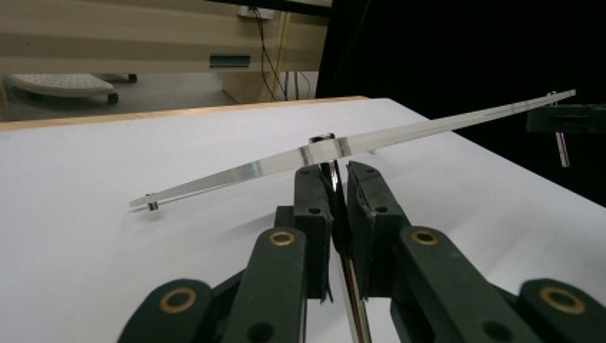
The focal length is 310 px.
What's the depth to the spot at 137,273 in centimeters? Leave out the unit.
21.7

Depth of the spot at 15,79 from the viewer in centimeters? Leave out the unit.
142.4

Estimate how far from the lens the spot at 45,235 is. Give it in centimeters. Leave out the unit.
22.8

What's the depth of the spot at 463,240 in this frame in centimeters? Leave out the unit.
32.2

